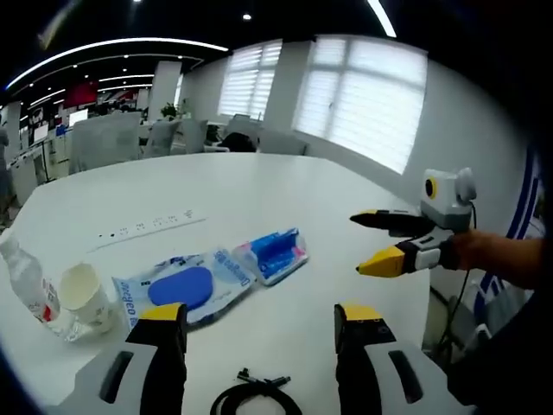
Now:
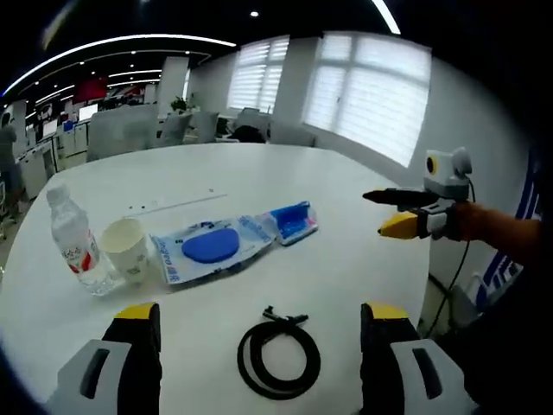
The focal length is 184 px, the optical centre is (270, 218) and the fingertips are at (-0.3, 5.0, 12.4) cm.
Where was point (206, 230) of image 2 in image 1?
[176, 268]
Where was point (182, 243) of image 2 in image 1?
[149, 285]
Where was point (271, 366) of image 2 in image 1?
out of view
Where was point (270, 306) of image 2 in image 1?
[245, 368]
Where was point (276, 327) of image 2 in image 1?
[252, 389]
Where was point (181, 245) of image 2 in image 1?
[148, 288]
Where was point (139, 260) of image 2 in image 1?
[98, 314]
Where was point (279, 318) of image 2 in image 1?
[256, 381]
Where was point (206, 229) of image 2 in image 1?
[176, 267]
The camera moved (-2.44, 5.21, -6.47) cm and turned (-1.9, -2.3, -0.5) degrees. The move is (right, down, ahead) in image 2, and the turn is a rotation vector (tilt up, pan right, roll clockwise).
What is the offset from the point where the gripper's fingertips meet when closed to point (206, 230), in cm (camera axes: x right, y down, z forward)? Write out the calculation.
In image 1: (176, 268)
Lens distortion: too large to triangulate
Estimated depth ≈ 35.1 cm
Right of the camera ≈ -12.8 cm
Down from the camera ≈ 2.4 cm
From the fingertips = (right, down, depth) - fingertips = (-12.8, 2.4, 35.1) - (-0.3, 5.0, 12.4) = (-12.5, -2.6, 22.7) cm
If I closed now, would that point be between the fingertips? no
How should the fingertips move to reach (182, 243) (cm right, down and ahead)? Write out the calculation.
In image 1: (149, 285)
Lens distortion: too large to triangulate
Estimated depth ≈ 31.2 cm
Right of the camera ≈ -16.2 cm
Down from the camera ≈ 4.6 cm
From the fingertips = (right, down, depth) - fingertips = (-16.2, 4.6, 31.2) - (-0.3, 5.0, 12.4) = (-15.9, -0.4, 18.8) cm
If I closed now, would that point be between the fingertips? no
